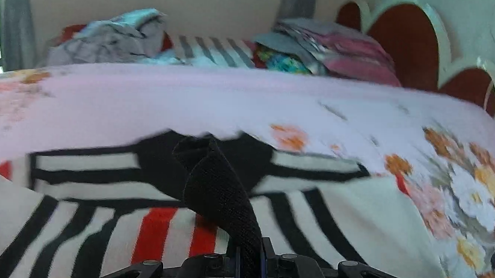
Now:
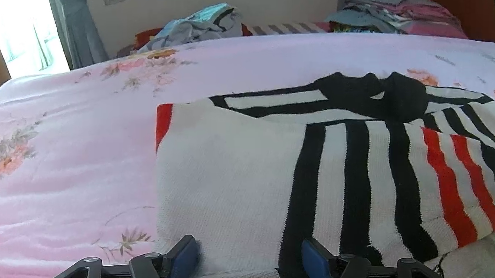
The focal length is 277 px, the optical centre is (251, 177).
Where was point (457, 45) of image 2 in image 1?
[365, 93]
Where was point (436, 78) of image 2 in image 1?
[306, 138]
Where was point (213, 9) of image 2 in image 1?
[140, 13]
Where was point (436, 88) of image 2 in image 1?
[294, 156]
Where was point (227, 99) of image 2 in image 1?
[39, 158]
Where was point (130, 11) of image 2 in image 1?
[66, 1]
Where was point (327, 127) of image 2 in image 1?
[106, 212]
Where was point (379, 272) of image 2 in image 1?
on the gripper
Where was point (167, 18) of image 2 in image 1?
[99, 14]
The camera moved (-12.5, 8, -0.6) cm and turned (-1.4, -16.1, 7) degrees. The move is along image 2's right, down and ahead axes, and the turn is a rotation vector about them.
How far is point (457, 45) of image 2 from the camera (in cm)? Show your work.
Same point in image 1: (365, 93)
Lens distortion: too large to triangulate
Depth by eye ≈ 47.8 cm
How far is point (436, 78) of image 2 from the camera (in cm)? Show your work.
Same point in image 1: (306, 138)
Lens distortion: too large to triangulate
Depth by eye ≈ 35.1 cm
